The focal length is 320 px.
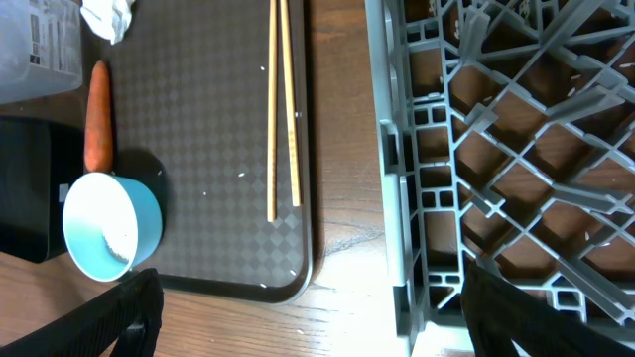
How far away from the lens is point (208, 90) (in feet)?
1.137

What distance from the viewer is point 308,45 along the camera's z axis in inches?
12.10

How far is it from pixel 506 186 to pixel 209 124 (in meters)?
0.288

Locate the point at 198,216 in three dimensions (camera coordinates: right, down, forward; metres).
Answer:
(-0.128, 0.044, 0.357)

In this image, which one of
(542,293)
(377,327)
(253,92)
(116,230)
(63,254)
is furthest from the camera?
(63,254)

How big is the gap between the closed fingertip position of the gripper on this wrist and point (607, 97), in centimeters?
16.8

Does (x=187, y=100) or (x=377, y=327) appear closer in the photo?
(x=377, y=327)

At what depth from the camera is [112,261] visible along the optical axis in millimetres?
386

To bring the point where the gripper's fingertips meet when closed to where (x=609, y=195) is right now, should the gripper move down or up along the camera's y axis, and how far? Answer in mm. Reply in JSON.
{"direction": "up", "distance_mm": 24}

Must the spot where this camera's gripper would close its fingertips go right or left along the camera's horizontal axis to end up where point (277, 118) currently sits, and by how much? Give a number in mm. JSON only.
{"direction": "left", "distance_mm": 36}

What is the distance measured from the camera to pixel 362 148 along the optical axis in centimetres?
29.3

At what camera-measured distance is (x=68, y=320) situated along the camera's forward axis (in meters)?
0.066

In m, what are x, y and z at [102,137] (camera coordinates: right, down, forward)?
(-0.254, -0.047, 0.383)

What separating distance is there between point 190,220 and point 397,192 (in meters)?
0.261

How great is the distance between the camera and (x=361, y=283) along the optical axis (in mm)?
297

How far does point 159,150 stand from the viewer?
0.375 m

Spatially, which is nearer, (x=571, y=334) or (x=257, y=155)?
(x=571, y=334)

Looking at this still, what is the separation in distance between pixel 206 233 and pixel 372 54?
0.863 feet

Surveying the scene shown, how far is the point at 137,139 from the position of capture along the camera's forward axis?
1.271 feet

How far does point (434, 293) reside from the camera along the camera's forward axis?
0.263 metres

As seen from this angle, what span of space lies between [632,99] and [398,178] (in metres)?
0.172

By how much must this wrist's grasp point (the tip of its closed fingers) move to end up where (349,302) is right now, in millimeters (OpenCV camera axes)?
(33, 84, 207)

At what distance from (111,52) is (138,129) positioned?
10.8cm

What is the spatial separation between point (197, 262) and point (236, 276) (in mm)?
52

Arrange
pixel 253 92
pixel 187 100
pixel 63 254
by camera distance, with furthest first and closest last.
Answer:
pixel 63 254 → pixel 187 100 → pixel 253 92

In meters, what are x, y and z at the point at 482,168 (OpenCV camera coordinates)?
(0.135, -0.007, 0.256)

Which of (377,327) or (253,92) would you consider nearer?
(377,327)
